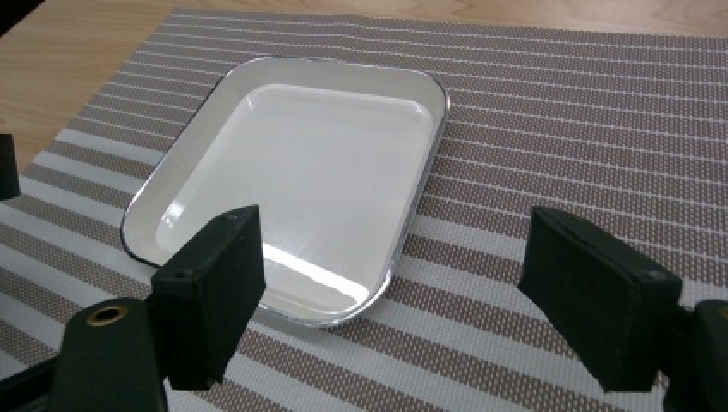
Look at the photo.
range to the tray at (299, 172)	214 mm
depth at point (579, 107)	199 mm
range to point (148, 237)	208 mm
3D distance between point (522, 155) and the tray at (299, 172)	121 mm
point (71, 203) camera range	239 mm
point (316, 232) depth (from camera)	192 mm
nearer of point (78, 117) and point (522, 155)	point (522, 155)
